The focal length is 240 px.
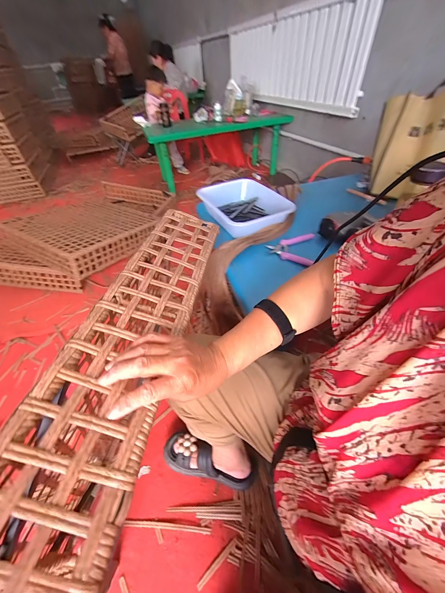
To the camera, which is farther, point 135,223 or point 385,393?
point 135,223

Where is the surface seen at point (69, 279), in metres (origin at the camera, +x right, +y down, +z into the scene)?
(-0.800, -0.090, 1.247)

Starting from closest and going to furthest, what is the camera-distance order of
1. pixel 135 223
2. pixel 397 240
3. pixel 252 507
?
1. pixel 397 240
2. pixel 252 507
3. pixel 135 223

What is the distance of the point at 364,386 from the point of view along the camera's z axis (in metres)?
0.221

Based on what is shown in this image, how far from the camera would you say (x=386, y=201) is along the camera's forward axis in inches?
32.75

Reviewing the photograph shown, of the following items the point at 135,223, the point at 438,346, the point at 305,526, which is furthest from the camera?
the point at 135,223

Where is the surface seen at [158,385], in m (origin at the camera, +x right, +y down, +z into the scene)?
(-0.071, 0.099, 0.265)

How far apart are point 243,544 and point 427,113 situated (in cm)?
141.3

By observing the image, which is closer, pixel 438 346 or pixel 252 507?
pixel 438 346

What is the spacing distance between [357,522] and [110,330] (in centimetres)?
33.9

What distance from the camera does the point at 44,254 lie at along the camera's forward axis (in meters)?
1.191

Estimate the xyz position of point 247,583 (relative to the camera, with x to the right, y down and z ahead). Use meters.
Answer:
(0.057, 0.665, 0.552)

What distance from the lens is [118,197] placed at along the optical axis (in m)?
2.124

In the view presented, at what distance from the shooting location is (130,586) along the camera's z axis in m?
0.561

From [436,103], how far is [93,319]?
1209 mm

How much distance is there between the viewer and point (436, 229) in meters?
0.181

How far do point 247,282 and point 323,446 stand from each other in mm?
383

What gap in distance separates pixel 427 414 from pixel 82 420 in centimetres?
30.4

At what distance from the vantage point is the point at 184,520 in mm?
635

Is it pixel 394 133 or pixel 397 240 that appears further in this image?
pixel 394 133

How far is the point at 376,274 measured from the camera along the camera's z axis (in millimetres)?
246

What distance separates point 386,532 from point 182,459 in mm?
602

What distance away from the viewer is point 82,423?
243 mm
